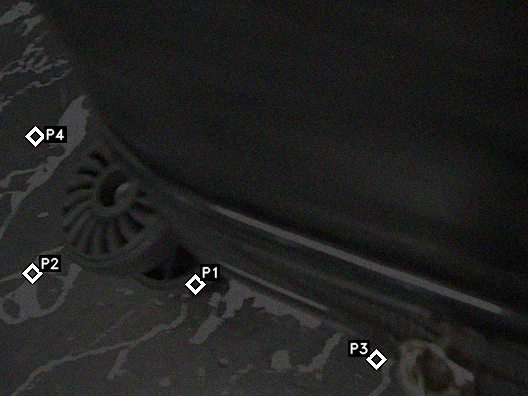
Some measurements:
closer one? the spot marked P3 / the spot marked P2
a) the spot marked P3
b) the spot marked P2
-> a
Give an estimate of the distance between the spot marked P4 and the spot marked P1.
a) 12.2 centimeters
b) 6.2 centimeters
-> a
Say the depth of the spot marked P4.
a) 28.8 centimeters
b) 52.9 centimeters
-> a
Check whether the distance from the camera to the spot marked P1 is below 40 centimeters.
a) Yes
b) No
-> a
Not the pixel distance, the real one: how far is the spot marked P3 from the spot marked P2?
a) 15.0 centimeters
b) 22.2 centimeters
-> a
